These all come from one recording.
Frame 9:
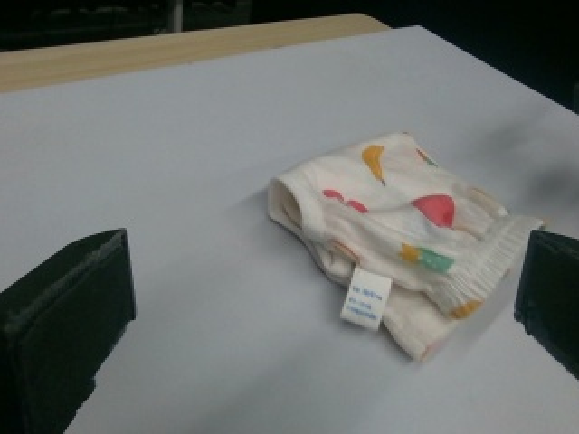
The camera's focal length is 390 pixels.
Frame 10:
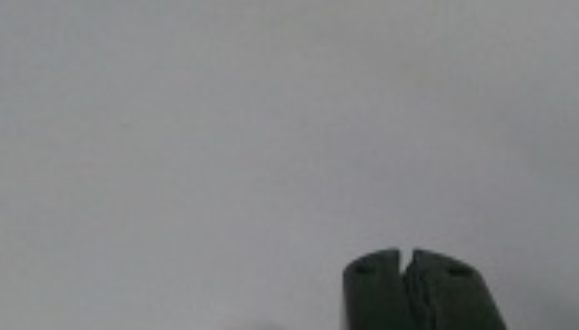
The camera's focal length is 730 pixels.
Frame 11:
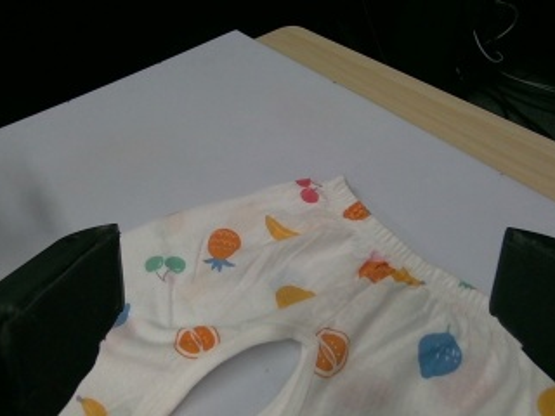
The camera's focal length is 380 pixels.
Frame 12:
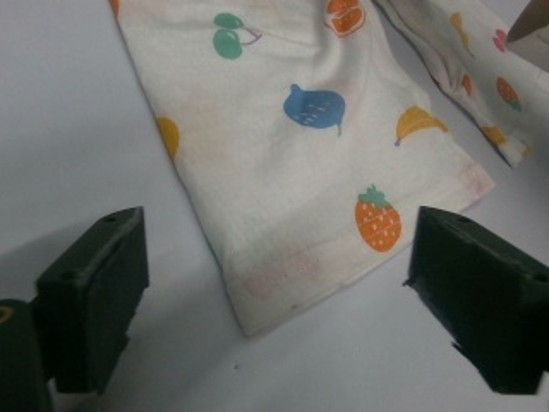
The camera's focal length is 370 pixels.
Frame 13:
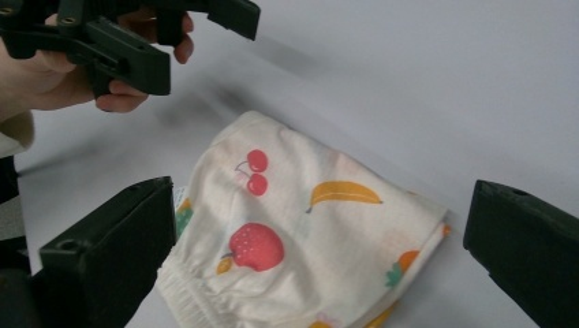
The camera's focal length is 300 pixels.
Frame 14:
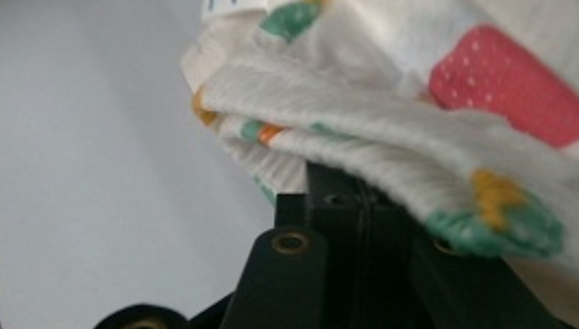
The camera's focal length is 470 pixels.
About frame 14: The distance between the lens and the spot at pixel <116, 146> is 17.1 centimetres.
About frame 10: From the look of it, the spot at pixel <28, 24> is 26.3 centimetres from the camera.
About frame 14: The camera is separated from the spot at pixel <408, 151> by 8.2 centimetres.
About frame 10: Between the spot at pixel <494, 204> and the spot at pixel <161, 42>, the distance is 12.2 centimetres.
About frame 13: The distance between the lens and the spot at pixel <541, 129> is 17.7 centimetres.
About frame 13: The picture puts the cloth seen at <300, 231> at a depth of 18.3 centimetres.
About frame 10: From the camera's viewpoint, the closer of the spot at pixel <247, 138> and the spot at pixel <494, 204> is the spot at pixel <494, 204>.
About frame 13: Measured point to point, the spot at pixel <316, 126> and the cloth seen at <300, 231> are 9.0 centimetres apart.
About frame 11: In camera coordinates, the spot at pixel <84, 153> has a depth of 38.0 centimetres.
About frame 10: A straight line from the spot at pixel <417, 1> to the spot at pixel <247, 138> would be 6.3 centimetres long.
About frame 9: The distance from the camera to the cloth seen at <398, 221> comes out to 23.2 centimetres.
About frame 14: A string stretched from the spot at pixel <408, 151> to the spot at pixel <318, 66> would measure 2.6 centimetres.
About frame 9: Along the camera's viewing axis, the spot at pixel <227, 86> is 34.3 centimetres out.
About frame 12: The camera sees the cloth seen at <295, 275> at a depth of 13.1 centimetres.
